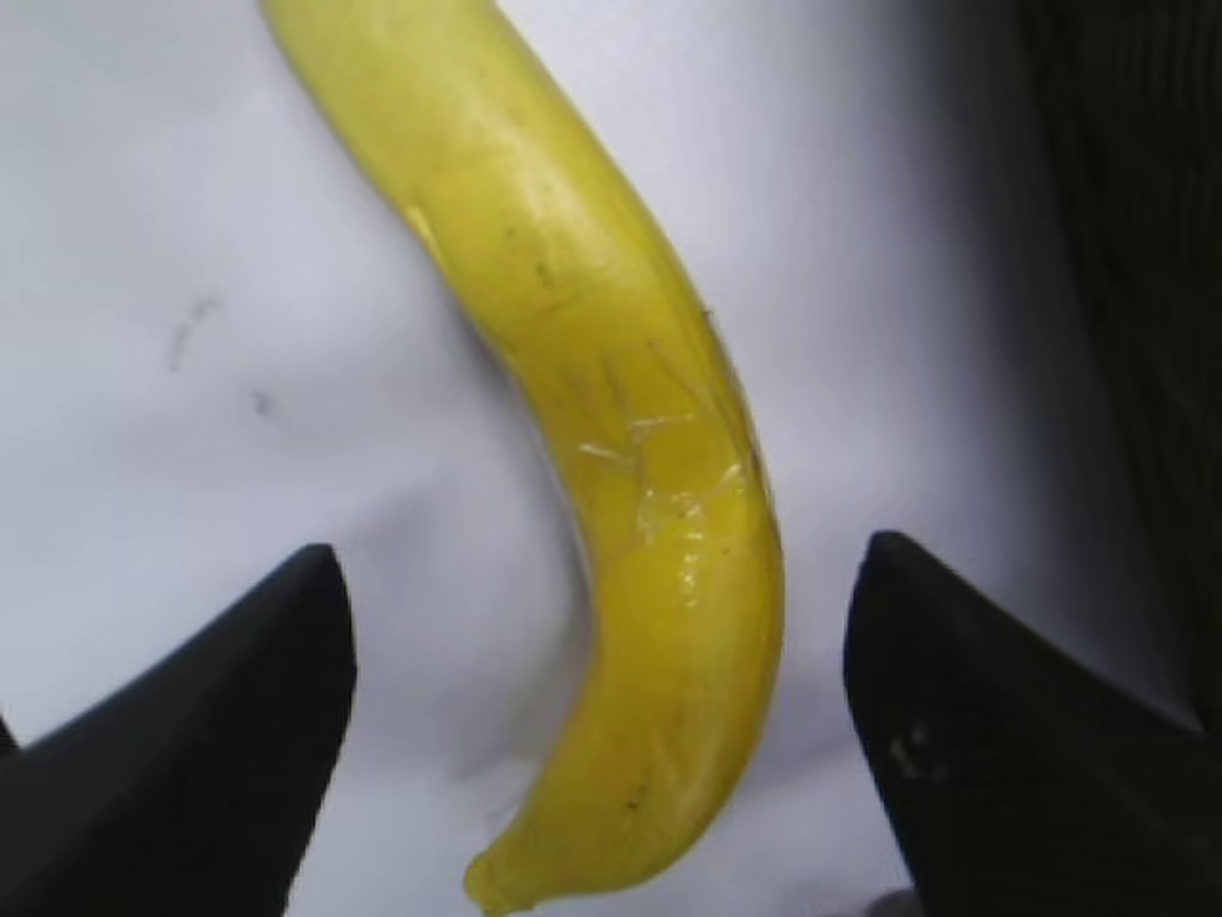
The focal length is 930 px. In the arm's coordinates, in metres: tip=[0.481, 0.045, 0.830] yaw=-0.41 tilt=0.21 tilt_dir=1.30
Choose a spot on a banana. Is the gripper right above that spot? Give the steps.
Banana: at (613, 438)
Spot straight below the gripper: (606, 596)
Error right in the image ≈ 0.001 m
Error up in the image ≈ 0.022 m
Image right, in the arm's axes = (cos(yaw), sin(yaw)) = (cos(-0.41), sin(-0.41)) = (0.917, -0.399)
Image up, in the arm's axes = (-sin(yaw), cos(yaw)) = (0.399, 0.917)
Move = error right * image right + error up * image up = 0.001 * (0.917, -0.399) + 0.022 * (0.399, 0.917) = (0.010, 0.020) m
Goal = tip + move = (0.481, 0.045) + (0.010, 0.020) = (0.491, 0.065) m
Length of the move = sqrt(0.010^2 + 0.020^2) = 0.022 m
Lined up (within 0.02 m)? 0.022 >= 0.02, so no
